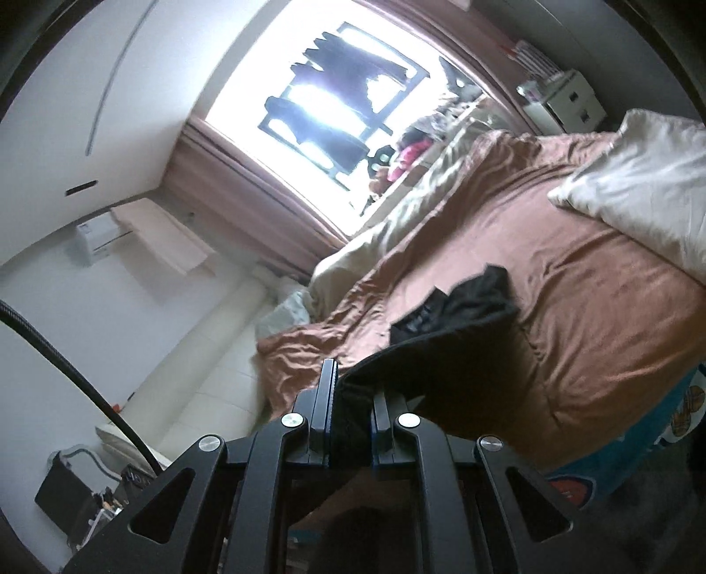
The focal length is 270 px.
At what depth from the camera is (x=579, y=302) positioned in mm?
257

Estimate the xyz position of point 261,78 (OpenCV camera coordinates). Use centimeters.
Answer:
(-79.6, -198.2, 185.1)

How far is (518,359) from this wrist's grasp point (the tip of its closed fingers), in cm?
24.5

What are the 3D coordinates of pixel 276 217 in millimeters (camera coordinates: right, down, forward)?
(-559, -611, 2019)

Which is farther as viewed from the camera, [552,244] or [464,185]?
[464,185]

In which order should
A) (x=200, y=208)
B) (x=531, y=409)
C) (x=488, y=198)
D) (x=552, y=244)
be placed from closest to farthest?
1. (x=531, y=409)
2. (x=552, y=244)
3. (x=488, y=198)
4. (x=200, y=208)

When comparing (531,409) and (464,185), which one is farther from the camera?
(464,185)

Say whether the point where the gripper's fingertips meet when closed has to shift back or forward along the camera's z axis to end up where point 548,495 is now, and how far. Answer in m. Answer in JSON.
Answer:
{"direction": "back", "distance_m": 0.088}

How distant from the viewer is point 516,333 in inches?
12.10

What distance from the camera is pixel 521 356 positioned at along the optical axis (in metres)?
0.27

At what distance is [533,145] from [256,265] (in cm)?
218.9

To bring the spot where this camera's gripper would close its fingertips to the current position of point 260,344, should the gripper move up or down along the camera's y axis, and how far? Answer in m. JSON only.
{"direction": "down", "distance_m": 0.241}

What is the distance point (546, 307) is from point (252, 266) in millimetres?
2328

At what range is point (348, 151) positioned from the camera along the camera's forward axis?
208.9 centimetres

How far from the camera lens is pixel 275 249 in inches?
86.00

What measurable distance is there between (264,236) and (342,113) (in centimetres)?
121.8

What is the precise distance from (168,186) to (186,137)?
519 mm

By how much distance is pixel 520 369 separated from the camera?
0.26 meters

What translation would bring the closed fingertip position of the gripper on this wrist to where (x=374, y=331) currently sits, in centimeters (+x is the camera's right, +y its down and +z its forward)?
(7.9, 7.1, 73.8)

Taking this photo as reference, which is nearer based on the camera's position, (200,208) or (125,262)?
(125,262)

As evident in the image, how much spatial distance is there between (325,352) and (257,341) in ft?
2.21

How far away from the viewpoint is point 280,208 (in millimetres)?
1973

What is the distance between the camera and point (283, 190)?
1.91 m

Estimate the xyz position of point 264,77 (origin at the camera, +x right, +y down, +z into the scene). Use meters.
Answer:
(-0.759, -1.983, 1.841)

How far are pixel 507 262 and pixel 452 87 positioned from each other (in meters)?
1.89

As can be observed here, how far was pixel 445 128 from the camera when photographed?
153.4 centimetres

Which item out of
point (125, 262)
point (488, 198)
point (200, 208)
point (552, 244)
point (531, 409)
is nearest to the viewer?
point (531, 409)
